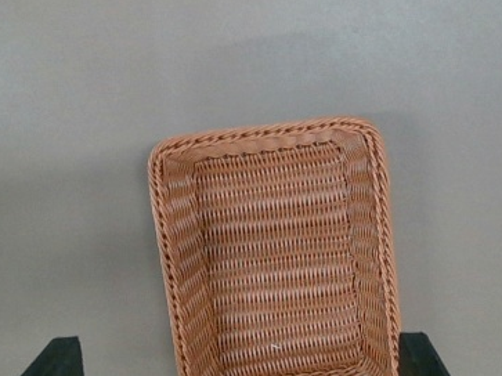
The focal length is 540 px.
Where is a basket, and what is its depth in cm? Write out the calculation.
Position in the image: (271, 214)
Endpoints: (166, 292), (393, 265)
Size in pixels = √((393 − 166)² + (292 − 265)²) = 229 px
Actual size ≈ 24.3 cm
Distance from the camera = focal length × actual size ÷ size in pixels = 540 × 24.3 ÷ 229 = 57.3 cm
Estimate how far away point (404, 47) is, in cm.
58.2
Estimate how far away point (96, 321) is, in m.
0.635
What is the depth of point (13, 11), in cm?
58.9
